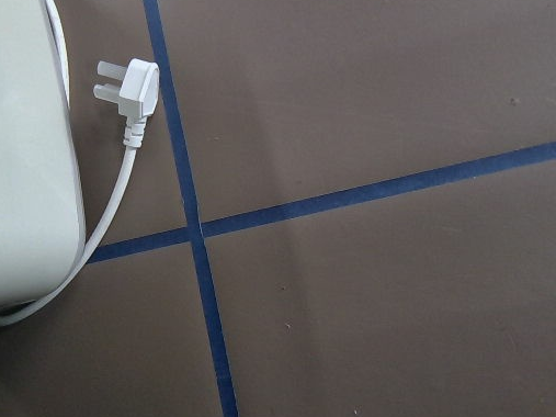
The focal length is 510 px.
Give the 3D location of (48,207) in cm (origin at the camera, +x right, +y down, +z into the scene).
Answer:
(-13.3, 0.0, 29.6)

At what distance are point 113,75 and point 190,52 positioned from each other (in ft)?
0.173

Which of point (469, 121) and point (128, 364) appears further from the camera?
point (128, 364)

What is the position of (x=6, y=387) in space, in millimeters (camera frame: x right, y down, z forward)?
(-189, 125, 356)

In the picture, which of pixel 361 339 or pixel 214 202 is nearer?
pixel 361 339

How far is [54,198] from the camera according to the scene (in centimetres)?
30.3

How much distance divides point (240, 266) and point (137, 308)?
76 mm

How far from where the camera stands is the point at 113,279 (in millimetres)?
343

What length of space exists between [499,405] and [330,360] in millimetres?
97

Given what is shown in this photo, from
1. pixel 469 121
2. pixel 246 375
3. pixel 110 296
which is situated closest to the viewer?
pixel 469 121

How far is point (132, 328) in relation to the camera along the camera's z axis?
1.111 ft

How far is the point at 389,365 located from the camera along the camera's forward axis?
11.96 inches

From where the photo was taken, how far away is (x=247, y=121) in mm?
329

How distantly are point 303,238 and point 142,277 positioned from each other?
11.1cm

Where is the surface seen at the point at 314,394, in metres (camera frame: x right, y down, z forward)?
(0.022, 0.113, 0.312)

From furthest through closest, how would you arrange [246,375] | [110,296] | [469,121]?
[110,296] > [246,375] > [469,121]

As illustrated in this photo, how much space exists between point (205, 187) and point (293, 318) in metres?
0.101

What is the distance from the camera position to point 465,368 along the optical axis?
295mm

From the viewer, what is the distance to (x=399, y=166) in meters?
0.308

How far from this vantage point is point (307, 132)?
0.320 meters

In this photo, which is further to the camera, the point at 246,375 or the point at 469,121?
the point at 246,375

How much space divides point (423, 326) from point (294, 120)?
147 millimetres

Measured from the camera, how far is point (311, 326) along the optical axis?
1.032 feet
